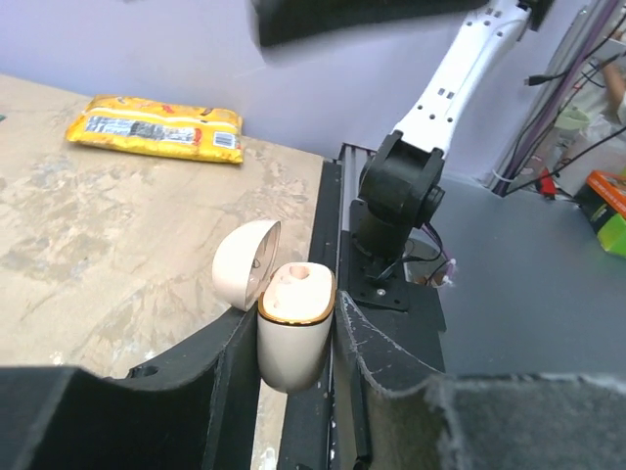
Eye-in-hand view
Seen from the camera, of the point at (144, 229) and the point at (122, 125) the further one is the point at (122, 125).
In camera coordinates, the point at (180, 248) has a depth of 0.430 m.
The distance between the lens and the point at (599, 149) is 0.711 m.
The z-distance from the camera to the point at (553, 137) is 0.692 m.
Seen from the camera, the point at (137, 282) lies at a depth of 0.380 m.
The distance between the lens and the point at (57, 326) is 0.325 m.
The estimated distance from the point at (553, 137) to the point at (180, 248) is 0.671 m.
